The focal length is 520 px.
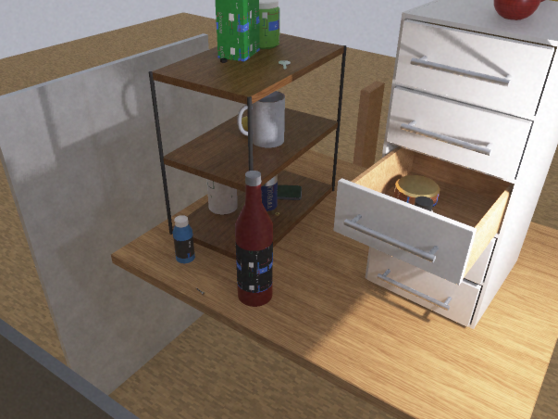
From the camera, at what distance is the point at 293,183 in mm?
1521

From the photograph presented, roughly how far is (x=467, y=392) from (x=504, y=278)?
0.354 metres

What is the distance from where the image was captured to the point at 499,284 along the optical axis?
1.139 metres

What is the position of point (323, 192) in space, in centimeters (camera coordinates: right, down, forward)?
(12.6, -4.8, 148.0)

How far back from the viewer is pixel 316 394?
1983 mm

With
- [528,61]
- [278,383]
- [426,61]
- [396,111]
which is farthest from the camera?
[278,383]

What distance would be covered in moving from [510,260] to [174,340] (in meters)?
1.493

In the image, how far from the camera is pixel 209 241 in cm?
127.8

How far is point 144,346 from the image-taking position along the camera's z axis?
2062mm

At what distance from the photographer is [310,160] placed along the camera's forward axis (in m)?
1.673

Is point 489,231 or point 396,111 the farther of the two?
point 396,111

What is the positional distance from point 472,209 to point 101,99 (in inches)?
42.11

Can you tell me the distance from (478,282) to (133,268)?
760 millimetres

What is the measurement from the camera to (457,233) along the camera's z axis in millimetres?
779

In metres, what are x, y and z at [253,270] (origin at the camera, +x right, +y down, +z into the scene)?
(-0.052, 0.123, 1.057)

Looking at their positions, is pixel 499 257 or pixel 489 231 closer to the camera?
pixel 489 231

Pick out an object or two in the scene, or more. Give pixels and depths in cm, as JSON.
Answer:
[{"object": "bottle", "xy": [183, 240], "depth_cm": 119.6}, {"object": "box", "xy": [237, 15], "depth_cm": 112.6}, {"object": "can", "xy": [415, 188], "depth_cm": 99.7}]

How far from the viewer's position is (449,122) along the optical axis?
895mm
